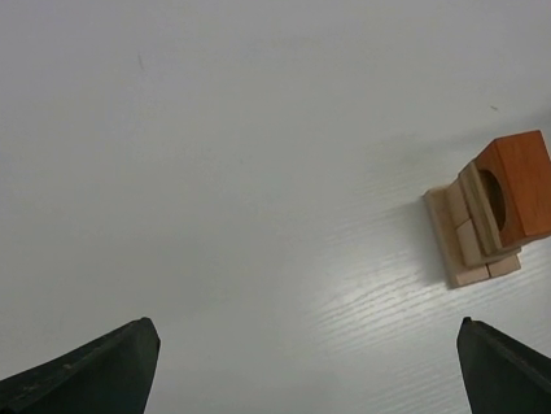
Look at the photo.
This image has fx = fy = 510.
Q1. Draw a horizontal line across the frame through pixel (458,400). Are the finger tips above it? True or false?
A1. True.

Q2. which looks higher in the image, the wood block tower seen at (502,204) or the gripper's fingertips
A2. The wood block tower seen at (502,204).

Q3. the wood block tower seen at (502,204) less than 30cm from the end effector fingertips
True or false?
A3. True.

